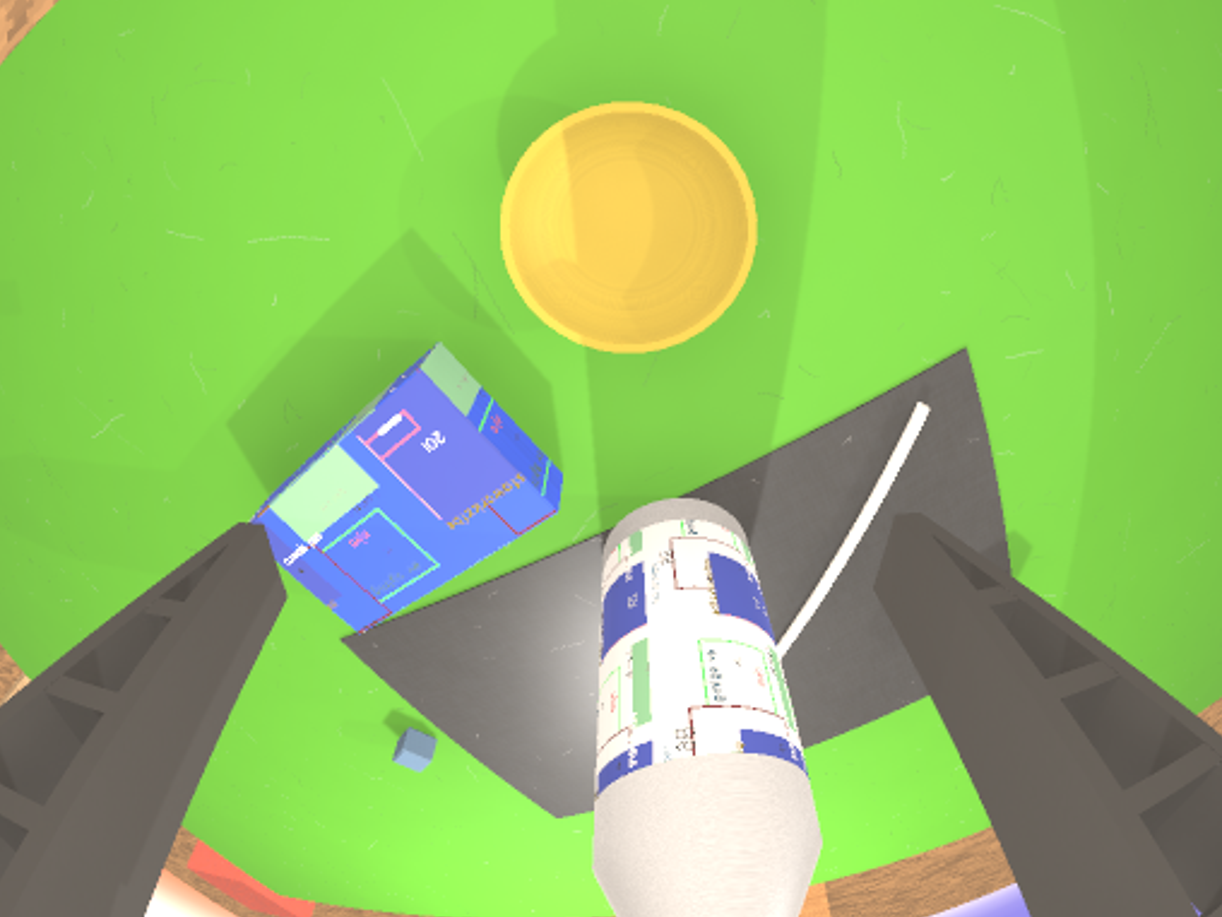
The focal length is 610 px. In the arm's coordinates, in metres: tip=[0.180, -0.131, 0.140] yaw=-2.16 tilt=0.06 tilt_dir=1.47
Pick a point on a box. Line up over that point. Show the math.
Box: pixel (410, 494)
Where the gripper would land: (597, 317)
Error right in the picture ≈ -0.070 m
Error up in the picture ≈ -0.062 m
Picture right, in the arm's axes = (cos(yaw), sin(yaw)) = (cos(-2.16), sin(-2.16)) = (-0.556, -0.831)
Picture up, in the arm's axes = (-sin(yaw), cos(yaw)) = (0.831, -0.556)
Move = error right × picture right + error up × picture up = -0.070 × (-0.556, -0.831) + (-0.062) × (0.831, -0.556) = (-0.013, 0.093) m
Target = tip + move = (0.180, -0.131) + (-0.013, 0.093) = (0.167, -0.038) m
Distance to move = √((-0.013)² + 0.093²) = 0.094 m
Lined up before moving (within 0.02 m)? 0.094 ≥ 0.02, so no
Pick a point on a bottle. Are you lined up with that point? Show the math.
Bottle: pixel (696, 749)
Where the gripper would land: (597, 317)
Error right in the picture ≈ 0.028 m
Error up in the picture ≈ -0.080 m
Picture right, in the arm's axes = (cos(yaw), sin(yaw)) = (cos(-2.16), sin(-2.16)) = (-0.556, -0.831)
Picture up, in the arm's axes = (-sin(yaw), cos(yaw)) = (0.831, -0.556)
Move = error right × picture right + error up × picture up = 0.028 × (-0.556, -0.831) + (-0.080) × (0.831, -0.556) = (-0.082, 0.021) m
Target = tip + move = (0.180, -0.131) + (-0.082, 0.021) = (0.098, -0.110) m
Distance to move = √((-0.082)² + 0.021²) = 0.085 m
Lined up (within 0.02 m)? 0.085 ≥ 0.02, so no
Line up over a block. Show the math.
Block: pixel (414, 749)
Where the gripper would land: (597, 317)
Error right in the picture ≈ -0.108 m
Error up in the picture ≈ -0.263 m
Picture right, in the arm's axes = (cos(yaw), sin(yaw)) = (cos(-2.16), sin(-2.16)) = (-0.556, -0.831)
Picture up, in the arm's axes = (-sin(yaw), cos(yaw)) = (0.831, -0.556)
Move = error right × picture right + error up × picture up = -0.108 × (-0.556, -0.831) + (-0.263) × (0.831, -0.556) = (-0.159, 0.236) m
Target = tip + move = (0.180, -0.131) + (-0.159, 0.236) = (0.021, 0.105) m
Distance to move = √((-0.159)² + 0.236²) = 0.285 m
Lined up before moving (within 0.02 m)? 0.285 ≥ 0.02, so no
